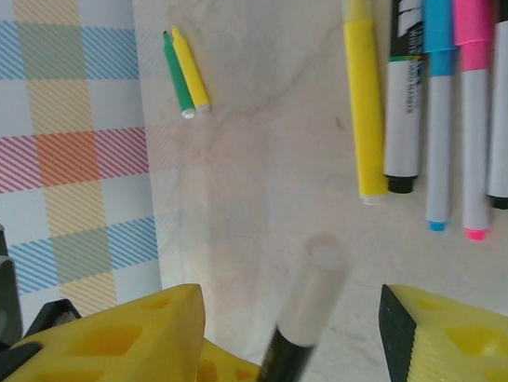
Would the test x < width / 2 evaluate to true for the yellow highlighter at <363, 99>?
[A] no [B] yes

A

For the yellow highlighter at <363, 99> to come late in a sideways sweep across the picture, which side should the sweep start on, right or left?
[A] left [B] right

A

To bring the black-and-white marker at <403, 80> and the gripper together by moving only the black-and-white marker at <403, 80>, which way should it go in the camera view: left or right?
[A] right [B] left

B

